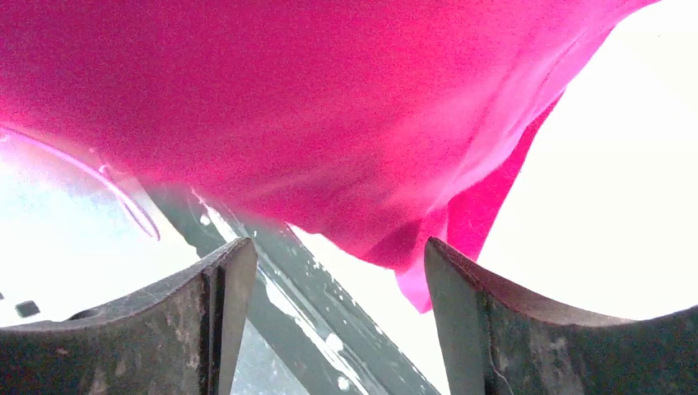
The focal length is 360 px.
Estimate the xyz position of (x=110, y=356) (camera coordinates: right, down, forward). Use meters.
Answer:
(-0.040, 0.026, 0.059)

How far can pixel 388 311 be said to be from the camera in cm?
33.6

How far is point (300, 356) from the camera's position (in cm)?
38.7

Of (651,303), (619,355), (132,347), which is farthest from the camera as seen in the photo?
(651,303)

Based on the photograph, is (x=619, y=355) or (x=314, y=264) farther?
(x=314, y=264)

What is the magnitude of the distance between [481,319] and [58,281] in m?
0.74

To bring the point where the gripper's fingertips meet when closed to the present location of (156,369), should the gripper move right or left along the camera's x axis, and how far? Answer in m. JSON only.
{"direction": "left", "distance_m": 0.035}

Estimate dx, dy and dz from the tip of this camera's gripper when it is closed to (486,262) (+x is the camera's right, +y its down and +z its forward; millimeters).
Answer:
(116, 33, 143)

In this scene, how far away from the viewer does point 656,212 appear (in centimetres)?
23.9

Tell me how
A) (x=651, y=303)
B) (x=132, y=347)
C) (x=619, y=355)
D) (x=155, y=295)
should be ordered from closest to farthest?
(x=619, y=355)
(x=132, y=347)
(x=155, y=295)
(x=651, y=303)

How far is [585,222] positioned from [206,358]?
267 mm

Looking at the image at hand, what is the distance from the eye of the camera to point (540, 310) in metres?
0.07

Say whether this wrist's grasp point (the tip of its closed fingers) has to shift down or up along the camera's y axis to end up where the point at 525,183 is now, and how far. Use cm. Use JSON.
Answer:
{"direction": "up", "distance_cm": 3.1}

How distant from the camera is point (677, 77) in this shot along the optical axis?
22.6 cm

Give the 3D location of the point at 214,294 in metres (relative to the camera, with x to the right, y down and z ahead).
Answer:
(-0.039, 0.027, 0.101)

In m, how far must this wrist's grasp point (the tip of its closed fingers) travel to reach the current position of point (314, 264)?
0.22

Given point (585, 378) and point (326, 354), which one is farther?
point (326, 354)

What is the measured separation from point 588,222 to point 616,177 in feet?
0.12

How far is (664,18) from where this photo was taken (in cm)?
22.5

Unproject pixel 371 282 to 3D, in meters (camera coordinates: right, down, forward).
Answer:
(0.020, 0.079, 0.340)

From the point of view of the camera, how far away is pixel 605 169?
0.817ft

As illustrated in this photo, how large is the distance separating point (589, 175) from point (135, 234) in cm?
52.8

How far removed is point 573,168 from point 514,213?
52mm

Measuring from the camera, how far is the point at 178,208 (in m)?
0.44

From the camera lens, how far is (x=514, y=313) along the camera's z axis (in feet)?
0.23

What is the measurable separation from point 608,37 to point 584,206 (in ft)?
0.38

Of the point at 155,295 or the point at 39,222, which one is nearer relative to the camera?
the point at 155,295
